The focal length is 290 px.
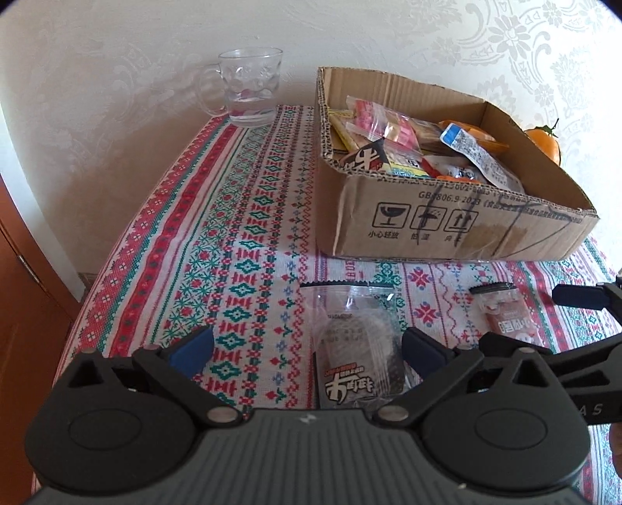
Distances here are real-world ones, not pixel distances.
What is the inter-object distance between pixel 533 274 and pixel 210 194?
0.292 metres

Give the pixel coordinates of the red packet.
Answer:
(509, 315)

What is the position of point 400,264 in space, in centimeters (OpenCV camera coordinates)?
(6.4, 0.3, 19.6)

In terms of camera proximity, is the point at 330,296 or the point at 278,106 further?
the point at 278,106

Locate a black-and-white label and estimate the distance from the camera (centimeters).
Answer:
[354,346], 13.4 centimeters

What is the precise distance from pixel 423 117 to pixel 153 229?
353 millimetres

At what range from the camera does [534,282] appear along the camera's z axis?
192mm

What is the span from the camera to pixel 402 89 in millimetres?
313

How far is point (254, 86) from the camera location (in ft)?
0.969

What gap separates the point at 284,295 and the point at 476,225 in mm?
132

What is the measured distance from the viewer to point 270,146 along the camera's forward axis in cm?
29.6

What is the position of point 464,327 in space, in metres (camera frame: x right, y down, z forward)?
(0.101, 0.044, 0.165)

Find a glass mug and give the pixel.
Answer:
[251,89]

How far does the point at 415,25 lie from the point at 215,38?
275mm

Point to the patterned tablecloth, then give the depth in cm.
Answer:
(241, 233), 20.4 cm

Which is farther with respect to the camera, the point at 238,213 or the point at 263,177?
the point at 263,177

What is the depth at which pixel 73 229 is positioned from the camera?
574mm

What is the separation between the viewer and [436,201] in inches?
5.96

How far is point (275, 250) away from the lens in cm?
19.6

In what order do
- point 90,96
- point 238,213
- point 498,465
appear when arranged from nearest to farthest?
point 498,465, point 238,213, point 90,96

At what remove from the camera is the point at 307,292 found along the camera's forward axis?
0.586 feet

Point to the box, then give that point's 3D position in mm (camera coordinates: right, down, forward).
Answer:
[447, 229], at (89, -19, 169)
